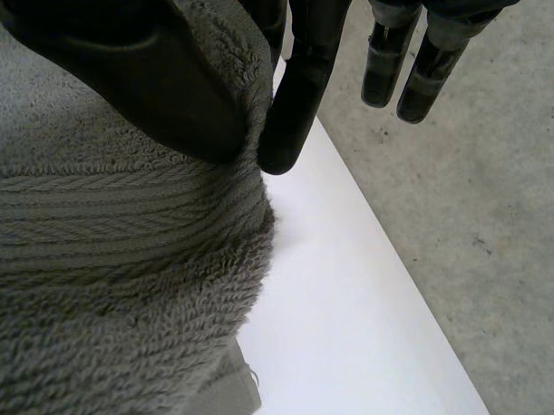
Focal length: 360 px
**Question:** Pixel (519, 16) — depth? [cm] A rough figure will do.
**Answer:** Maybe 46 cm.

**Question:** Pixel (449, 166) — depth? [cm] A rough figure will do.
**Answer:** Maybe 51 cm.

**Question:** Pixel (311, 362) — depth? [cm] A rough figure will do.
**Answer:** Maybe 22 cm.

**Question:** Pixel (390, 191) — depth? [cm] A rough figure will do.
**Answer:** Maybe 55 cm.

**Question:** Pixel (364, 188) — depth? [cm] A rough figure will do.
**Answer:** Maybe 57 cm.

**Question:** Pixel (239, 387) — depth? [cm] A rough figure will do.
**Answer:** Maybe 15 cm.

